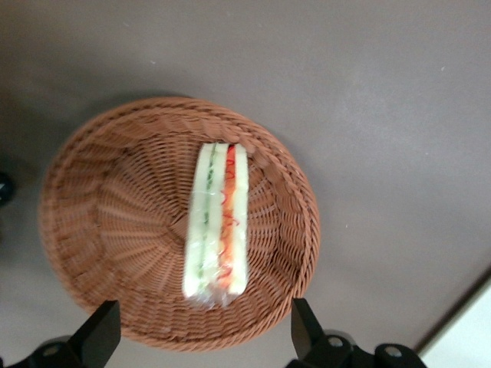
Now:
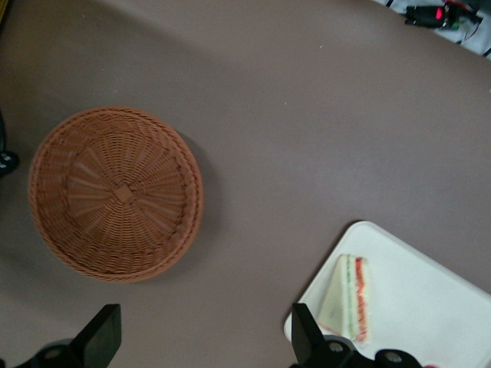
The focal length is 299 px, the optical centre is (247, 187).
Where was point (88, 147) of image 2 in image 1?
[122, 161]
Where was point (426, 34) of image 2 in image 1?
out of view
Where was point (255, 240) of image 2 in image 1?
[373, 274]
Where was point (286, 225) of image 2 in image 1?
[420, 254]
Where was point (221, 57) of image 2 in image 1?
out of view
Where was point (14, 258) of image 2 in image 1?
[38, 313]
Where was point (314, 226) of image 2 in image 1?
[460, 253]
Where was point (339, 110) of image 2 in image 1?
out of view
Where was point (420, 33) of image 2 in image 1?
out of view
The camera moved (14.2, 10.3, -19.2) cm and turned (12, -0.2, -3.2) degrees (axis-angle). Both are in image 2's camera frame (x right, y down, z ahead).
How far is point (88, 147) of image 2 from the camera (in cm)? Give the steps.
In image 1: (122, 161)
Lens distortion: small
With the camera's turn undone = (122, 161) rotated by (-12, 0.2, 3.2) degrees = (123, 217)
Disparity in y = 217 − 147 = 70 px
Pixels from centre = 217 − 187 = 30 px
Depth = (focal length × move down − pixels from centre × move ahead) ÷ disparity = (299 × 10.3 − 30 × (-19.2)) ÷ 70 = (3079.7 − (-576)) ÷ 70 = 3655.7 ÷ 70 = 52.2 cm
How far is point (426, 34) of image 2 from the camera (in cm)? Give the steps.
In image 1: out of view, so can't triangulate
Estimated depth ≈ 50.1 cm
